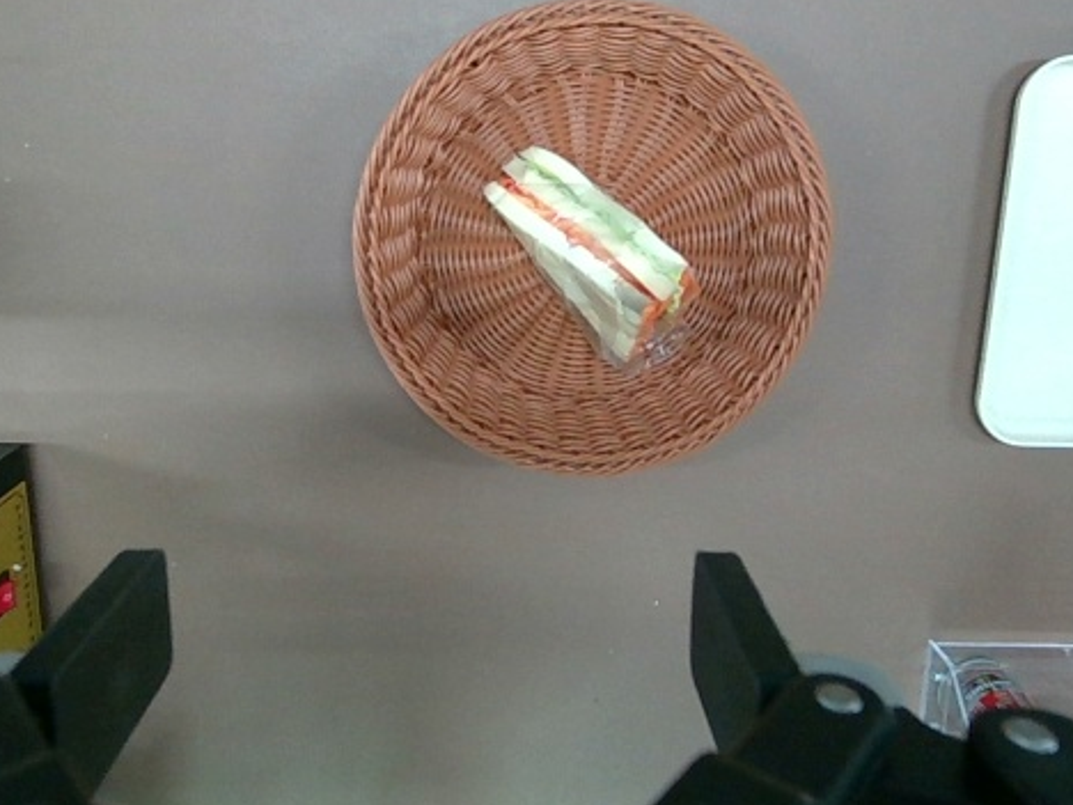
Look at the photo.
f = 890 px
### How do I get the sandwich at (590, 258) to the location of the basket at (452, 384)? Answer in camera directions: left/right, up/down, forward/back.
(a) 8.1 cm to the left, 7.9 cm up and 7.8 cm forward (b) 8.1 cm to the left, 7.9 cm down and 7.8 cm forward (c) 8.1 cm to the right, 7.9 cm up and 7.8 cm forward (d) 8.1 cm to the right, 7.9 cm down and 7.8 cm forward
(b)

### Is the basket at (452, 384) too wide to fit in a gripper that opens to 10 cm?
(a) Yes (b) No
(a)

